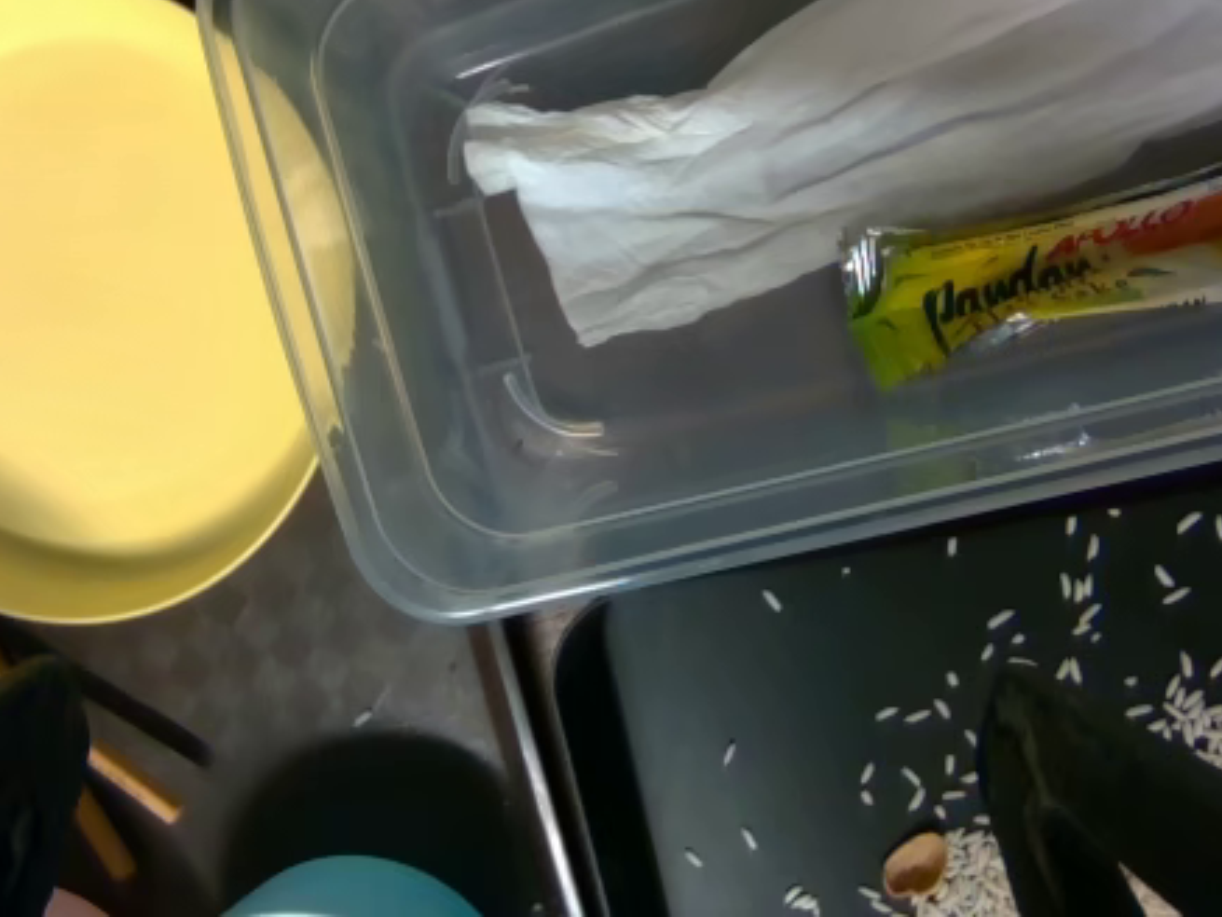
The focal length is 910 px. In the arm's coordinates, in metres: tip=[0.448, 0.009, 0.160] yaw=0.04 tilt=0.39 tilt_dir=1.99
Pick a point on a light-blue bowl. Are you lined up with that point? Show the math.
Light-blue bowl: at (345, 876)
Spot straight below the gripper: (578, 579)
Gap right in the image ≈ -0.076 m
Gap up in the image ≈ -0.116 m
Image right, in the arm's axes = (cos(yaw), sin(yaw)) = (cos(0.04), sin(0.04)) = (0.999, 0.040)
Image up, in the arm's axes = (-sin(yaw), cos(yaw)) = (-0.040, 0.999)
Move = gap right × image right + gap up × image up = -0.076 × (0.999, 0.040) + (-0.116) × (-0.040, 0.999) = (-0.071, -0.119) m
Target = tip + move = (0.448, 0.009) + (-0.071, -0.119) = (0.377, -0.110) m
Length of the move = √((-0.071)² + (-0.119)²) = 0.139 m
Lined up (within 0.02 m)? 0.139 ≥ 0.02, so no
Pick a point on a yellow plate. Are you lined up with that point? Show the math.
Yellow plate: at (40, 395)
Spot straight below the gripper: (578, 579)
Gap right in the image ≈ -0.176 m
Gap up in the image ≈ 0.025 m
Image right, in the arm's axes = (cos(yaw), sin(yaw)) = (cos(0.04), sin(0.04)) = (0.999, 0.040)
Image up, in the arm's axes = (-sin(yaw), cos(yaw)) = (-0.040, 0.999)
Move = gap right × image right + gap up × image up = -0.176 × (0.999, 0.040) + 0.025 × (-0.040, 0.999) = (-0.177, 0.018) m
Target = tip + move = (0.448, 0.009) + (-0.177, 0.018) = (0.271, 0.027) m
Length of the move = √((-0.177)² + 0.018²) = 0.178 m
Lined up (within 0.02 m)? 0.178 ≥ 0.02, so no
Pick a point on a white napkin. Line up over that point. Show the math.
White napkin: at (1066, 32)
Spot straight below the gripper: (578, 579)
Gap right in the image ≈ 0.107 m
Gap up in the image ≈ 0.114 m
Image right, in the arm's axes = (cos(yaw), sin(yaw)) = (cos(0.04), sin(0.04)) = (0.999, 0.040)
Image up, in the arm's axes = (-sin(yaw), cos(yaw)) = (-0.040, 0.999)
Move = gap right × image right + gap up × image up = 0.107 × (0.999, 0.040) + 0.114 × (-0.040, 0.999) = (0.102, 0.118) m
Target = tip + move = (0.448, 0.009) + (0.102, 0.118) = (0.550, 0.127) m
Length of the move = √(0.102² + 0.118²) = 0.156 m
Lined up before the move (within 0.02 m)? 0.156 ≥ 0.02, so no
